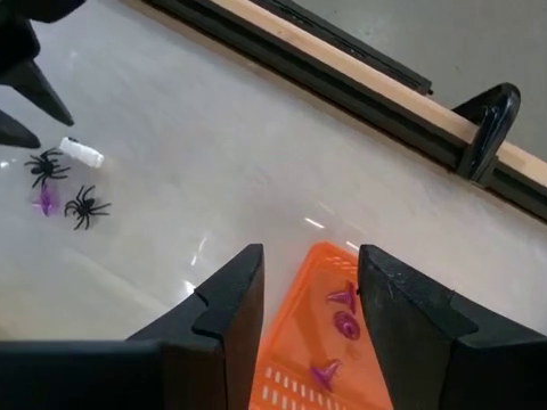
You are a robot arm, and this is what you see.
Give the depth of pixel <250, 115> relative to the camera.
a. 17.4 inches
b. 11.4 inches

b.

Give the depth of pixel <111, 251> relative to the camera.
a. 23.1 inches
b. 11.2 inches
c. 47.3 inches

b.

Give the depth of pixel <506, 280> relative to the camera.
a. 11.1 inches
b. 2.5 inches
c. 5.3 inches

a.

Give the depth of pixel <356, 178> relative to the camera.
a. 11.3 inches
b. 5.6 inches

a.

